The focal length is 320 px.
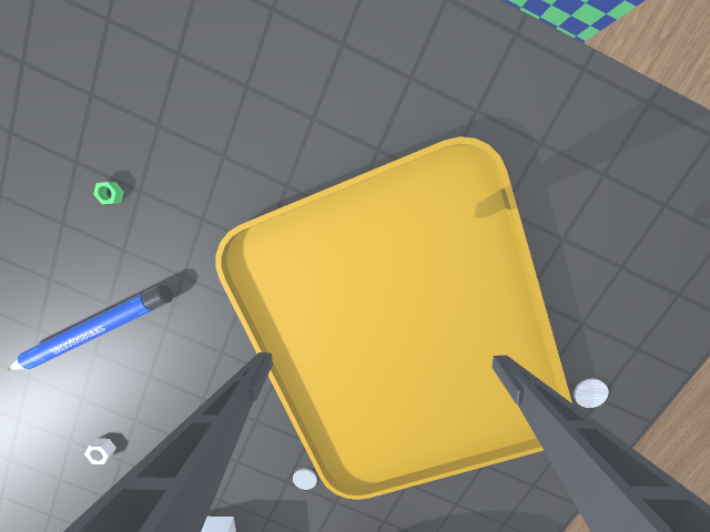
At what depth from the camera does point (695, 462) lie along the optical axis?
120.0 cm

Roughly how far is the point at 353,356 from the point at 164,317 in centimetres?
13.4

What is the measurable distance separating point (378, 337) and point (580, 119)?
17.7 cm

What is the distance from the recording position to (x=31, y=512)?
27.2 centimetres

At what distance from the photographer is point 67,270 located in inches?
8.59

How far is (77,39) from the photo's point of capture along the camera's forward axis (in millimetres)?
184

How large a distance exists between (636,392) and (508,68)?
0.23 meters

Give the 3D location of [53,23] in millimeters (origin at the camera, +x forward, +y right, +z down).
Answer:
(182, -172, -139)

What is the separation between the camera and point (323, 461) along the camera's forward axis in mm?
242

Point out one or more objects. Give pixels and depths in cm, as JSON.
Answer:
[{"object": "nut", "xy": [103, 195], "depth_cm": 20.1}, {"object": "coin", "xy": [304, 479], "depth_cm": 24.8}, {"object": "tray", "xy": [397, 318], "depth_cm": 21.2}, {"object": "marker", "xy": [94, 327], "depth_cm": 21.2}]

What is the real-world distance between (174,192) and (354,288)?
0.425 ft

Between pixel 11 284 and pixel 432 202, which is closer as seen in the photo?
pixel 432 202

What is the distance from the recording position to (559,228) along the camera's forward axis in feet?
0.65

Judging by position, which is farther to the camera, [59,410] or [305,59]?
[59,410]

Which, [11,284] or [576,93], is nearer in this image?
[576,93]

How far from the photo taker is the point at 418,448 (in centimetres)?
23.5

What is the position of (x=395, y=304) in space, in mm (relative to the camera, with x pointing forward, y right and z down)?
(210, 27, 25)

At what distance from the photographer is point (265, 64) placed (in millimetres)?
182
